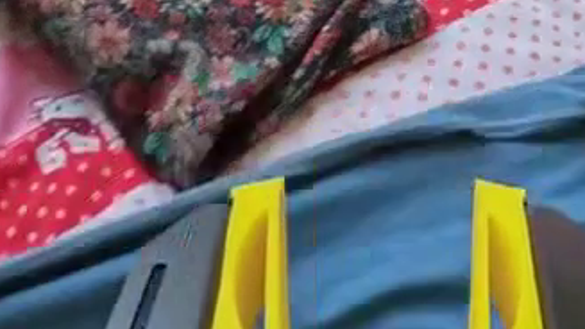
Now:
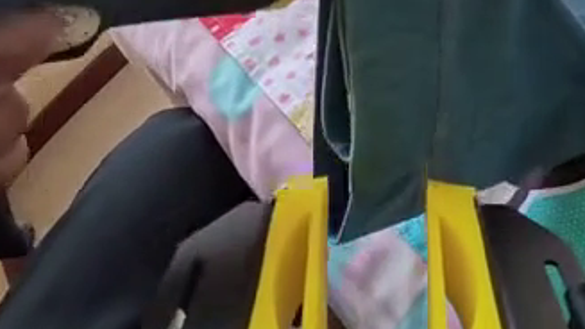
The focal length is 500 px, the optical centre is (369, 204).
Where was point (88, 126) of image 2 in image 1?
out of view
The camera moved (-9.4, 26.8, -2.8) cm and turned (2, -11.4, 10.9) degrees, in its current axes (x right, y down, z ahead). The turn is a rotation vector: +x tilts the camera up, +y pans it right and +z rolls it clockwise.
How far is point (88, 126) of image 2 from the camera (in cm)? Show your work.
Same point in image 1: out of view, so can't triangulate
Depth ≈ 137.4 cm
